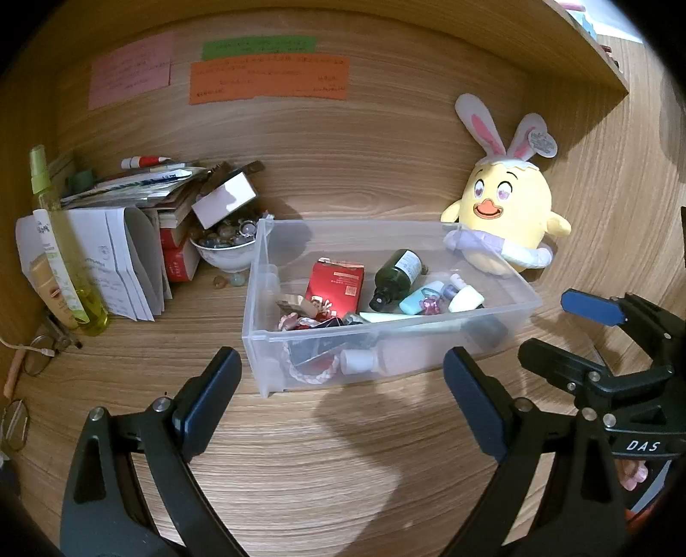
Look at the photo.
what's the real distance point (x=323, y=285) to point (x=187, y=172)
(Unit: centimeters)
18.4 cm
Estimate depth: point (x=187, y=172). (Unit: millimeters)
212 mm
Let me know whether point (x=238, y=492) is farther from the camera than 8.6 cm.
yep
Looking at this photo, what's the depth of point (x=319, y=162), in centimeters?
34.1 cm
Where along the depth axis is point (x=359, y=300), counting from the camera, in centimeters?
30.1 cm
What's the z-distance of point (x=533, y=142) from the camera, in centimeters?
28.6 cm
